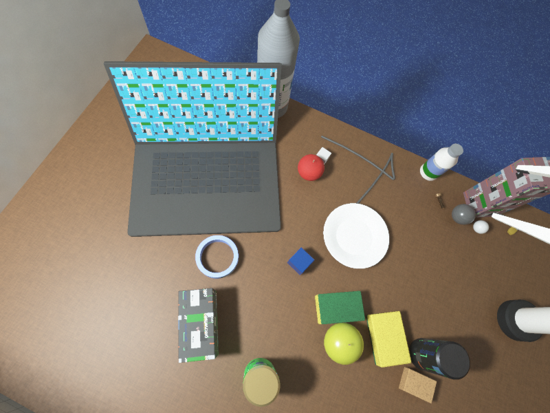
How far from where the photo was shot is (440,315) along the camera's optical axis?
765mm

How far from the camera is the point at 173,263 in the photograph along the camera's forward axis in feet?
2.49

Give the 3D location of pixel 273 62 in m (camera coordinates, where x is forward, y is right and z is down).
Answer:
(0.703, -0.002, -0.306)

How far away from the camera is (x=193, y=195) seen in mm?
802

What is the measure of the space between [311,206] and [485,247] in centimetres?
44.5

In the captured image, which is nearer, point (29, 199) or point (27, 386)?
point (27, 386)

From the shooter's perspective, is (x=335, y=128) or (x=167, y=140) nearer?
(x=167, y=140)

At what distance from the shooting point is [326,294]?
2.372 ft

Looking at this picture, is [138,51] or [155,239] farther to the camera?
[138,51]

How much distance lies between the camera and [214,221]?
78.5 cm

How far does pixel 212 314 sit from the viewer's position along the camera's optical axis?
0.65m

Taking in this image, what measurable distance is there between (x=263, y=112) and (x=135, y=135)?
12.54 inches

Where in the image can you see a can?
(260,383)

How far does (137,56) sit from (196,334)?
0.77m

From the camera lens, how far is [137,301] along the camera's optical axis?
0.73m

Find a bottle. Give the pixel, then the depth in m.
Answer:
[441, 162], 0.794 m

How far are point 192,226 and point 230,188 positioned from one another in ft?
0.43

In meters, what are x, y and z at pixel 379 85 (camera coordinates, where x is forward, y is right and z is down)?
(2.130, 0.670, -0.781)

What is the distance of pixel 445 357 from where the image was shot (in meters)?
0.62
